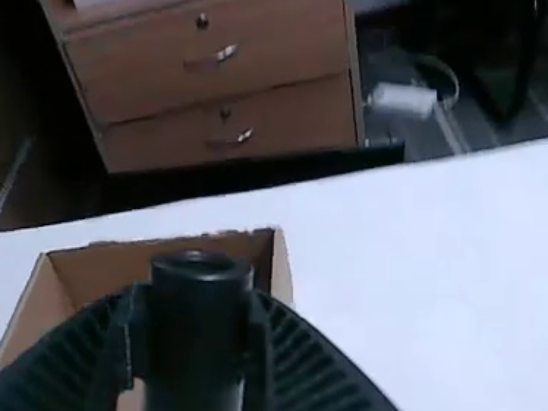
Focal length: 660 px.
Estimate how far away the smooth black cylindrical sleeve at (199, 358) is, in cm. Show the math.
Actual size ≈ 1.9 cm
Edge pixels: (147, 354), (247, 363)
Apparent size = √((247 - 147)² + (363 - 354)²) = 100 px
Depth = focal length × actual size / apparent size = 660 × 1.9 / 100 = 12.5 cm
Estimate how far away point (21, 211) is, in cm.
120.0
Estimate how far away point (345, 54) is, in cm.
99.5
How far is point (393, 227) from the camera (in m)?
0.417
